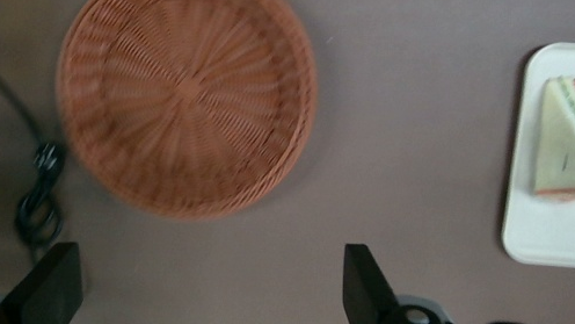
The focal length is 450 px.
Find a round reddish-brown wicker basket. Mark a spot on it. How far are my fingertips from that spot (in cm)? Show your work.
Where the fingertips would meet: pixel (215, 251), depth ≈ 16.3 cm
Round reddish-brown wicker basket: pixel (184, 88), depth ≈ 54.7 cm
Forward = object depth - fingertip depth = 54.7 - 16.3 = 38.4 cm
Right of the fingertips ≈ -6.6 cm
Down from the fingertips ≈ -7.4 cm
Straight-line distance = √(forward² + right² + down²) = √(38.4² + (-6.6)² + (-7.4)²) = 39.7 cm
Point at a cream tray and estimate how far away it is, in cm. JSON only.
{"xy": [560, 235], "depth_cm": 54.3}
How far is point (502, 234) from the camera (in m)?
0.547
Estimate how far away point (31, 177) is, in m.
0.587
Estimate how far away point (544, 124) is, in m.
0.527
